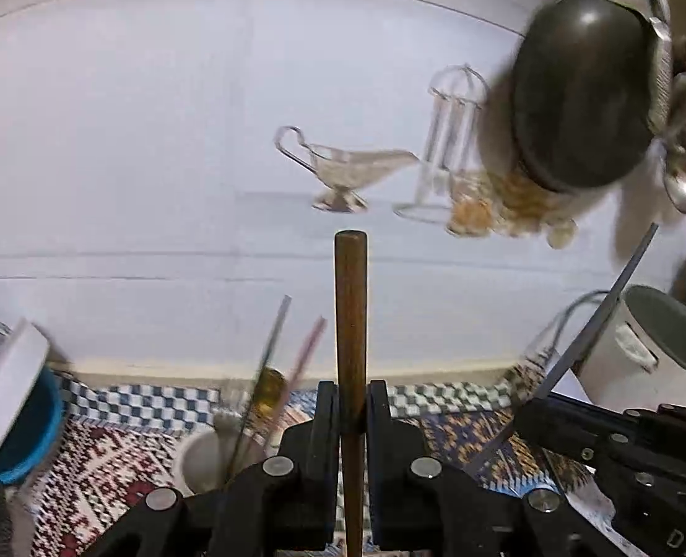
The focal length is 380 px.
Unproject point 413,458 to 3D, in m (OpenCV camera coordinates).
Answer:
(0.016, 0.042, 0.081)

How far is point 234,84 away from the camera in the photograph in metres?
0.282

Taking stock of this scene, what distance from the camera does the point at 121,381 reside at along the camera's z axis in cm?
40.5

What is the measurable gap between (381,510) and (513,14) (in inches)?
15.65

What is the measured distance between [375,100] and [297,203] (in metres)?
0.119

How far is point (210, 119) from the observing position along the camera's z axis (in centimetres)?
29.5

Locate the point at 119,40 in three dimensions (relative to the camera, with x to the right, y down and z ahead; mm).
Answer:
(-191, -205, 235)

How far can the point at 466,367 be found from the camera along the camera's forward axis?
0.511 metres

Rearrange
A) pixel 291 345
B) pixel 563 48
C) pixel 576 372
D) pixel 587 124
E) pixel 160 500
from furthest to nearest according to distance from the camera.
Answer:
pixel 576 372 → pixel 291 345 → pixel 587 124 → pixel 563 48 → pixel 160 500

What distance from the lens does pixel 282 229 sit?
0.364 metres

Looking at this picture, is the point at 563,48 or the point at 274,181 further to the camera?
the point at 274,181

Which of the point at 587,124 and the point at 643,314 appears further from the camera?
the point at 643,314

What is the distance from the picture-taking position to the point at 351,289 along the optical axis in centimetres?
9.7

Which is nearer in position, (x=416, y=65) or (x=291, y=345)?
(x=416, y=65)

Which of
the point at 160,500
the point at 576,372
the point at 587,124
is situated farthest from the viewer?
the point at 576,372

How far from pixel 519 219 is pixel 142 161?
399mm

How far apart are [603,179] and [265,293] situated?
1.275 ft

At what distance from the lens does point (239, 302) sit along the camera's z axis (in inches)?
15.67

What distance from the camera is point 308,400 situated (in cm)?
45.2

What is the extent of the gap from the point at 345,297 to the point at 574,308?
0.535 metres

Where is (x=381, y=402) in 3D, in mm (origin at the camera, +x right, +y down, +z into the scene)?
(11, 35, 104)

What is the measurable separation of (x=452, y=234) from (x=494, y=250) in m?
0.064

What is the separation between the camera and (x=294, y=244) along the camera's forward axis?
37.4 cm
